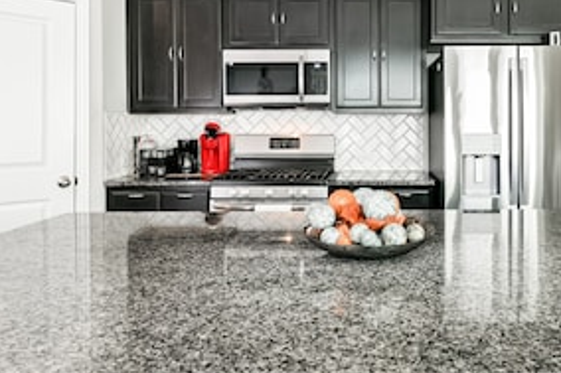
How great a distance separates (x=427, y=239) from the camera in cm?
161

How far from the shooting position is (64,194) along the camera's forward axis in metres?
3.81

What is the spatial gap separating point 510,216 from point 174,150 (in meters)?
3.00

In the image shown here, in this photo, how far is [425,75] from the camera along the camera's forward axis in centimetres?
411

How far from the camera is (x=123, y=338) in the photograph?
0.94 meters

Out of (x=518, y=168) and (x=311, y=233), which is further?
(x=518, y=168)

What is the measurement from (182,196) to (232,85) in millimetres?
853

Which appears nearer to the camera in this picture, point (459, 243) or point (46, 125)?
point (459, 243)

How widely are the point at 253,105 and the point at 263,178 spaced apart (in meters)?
0.57

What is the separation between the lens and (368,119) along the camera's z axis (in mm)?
4418

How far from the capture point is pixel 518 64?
338 cm

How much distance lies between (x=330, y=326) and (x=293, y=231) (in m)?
0.85

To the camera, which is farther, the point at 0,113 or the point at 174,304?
the point at 0,113

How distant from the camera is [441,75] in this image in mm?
3638

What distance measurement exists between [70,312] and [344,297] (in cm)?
47

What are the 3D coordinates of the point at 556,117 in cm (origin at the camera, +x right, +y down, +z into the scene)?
(169, -42, 337)

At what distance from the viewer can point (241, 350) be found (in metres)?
0.87

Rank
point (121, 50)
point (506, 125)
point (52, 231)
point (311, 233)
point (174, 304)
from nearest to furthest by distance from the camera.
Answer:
point (174, 304)
point (311, 233)
point (52, 231)
point (506, 125)
point (121, 50)

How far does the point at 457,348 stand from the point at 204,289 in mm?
546

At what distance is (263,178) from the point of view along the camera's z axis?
4002 millimetres

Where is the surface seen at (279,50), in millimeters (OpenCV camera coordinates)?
(10, -976, 4171)

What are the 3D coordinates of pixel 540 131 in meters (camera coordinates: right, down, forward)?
(1.59, -0.33, 3.39)

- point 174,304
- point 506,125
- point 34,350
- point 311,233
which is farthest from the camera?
point 506,125
